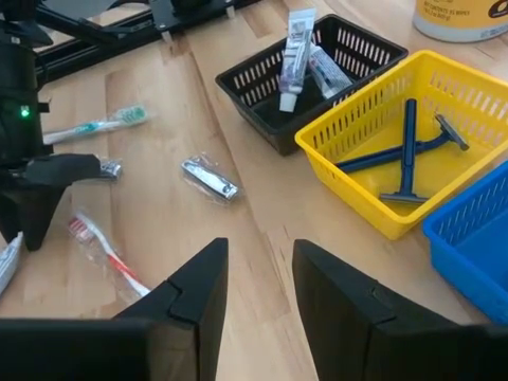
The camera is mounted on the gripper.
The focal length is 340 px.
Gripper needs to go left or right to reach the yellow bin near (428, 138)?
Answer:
Right, as far as I can tell.
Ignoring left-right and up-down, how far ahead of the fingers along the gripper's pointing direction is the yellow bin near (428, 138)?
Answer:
Still 0.217 meters.
